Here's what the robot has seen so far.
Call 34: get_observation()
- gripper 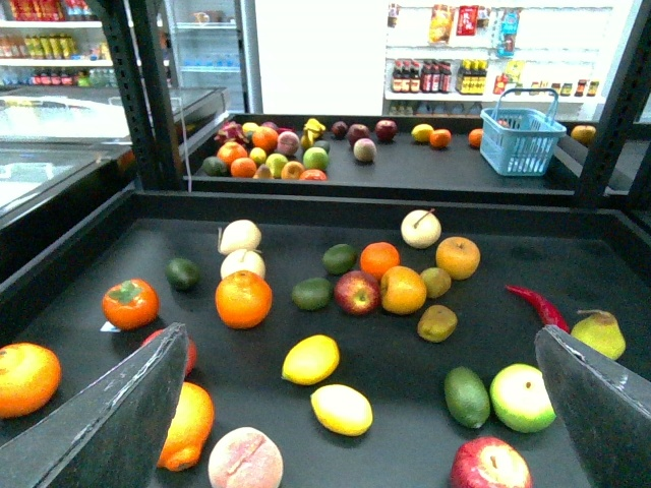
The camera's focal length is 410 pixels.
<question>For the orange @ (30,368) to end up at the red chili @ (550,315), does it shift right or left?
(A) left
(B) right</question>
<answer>B</answer>
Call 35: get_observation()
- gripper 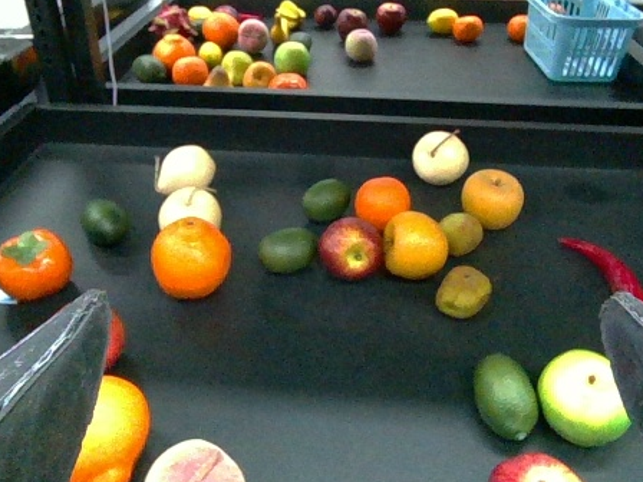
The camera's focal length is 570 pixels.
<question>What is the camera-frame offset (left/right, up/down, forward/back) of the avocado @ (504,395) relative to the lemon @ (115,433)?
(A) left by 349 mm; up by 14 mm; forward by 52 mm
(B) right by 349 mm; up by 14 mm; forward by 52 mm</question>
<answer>B</answer>
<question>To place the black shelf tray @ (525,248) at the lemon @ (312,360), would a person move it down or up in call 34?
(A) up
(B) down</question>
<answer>B</answer>
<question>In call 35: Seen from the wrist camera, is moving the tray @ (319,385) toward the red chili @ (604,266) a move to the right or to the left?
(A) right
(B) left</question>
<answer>A</answer>
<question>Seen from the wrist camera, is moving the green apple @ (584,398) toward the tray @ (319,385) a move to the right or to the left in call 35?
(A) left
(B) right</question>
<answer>A</answer>
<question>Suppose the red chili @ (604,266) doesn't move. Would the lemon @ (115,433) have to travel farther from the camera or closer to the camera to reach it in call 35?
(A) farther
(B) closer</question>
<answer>A</answer>
